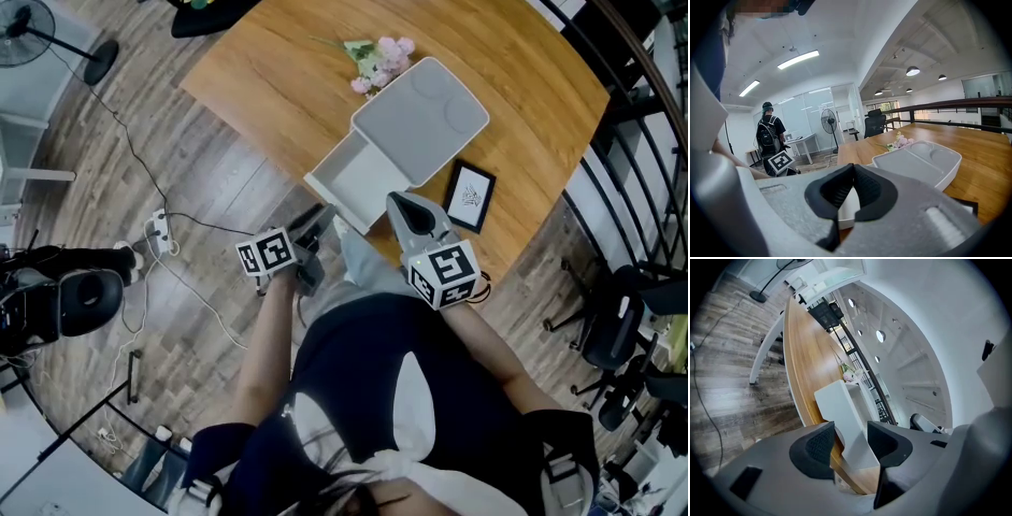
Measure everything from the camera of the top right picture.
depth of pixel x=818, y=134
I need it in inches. Around 111.9 inches.
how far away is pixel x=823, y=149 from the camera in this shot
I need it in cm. Around 290.5 centimetres.
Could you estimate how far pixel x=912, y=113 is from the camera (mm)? Around 982 millimetres.
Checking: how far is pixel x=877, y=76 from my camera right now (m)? Around 4.551 metres.
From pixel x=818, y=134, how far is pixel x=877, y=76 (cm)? Around 515.3 centimetres.
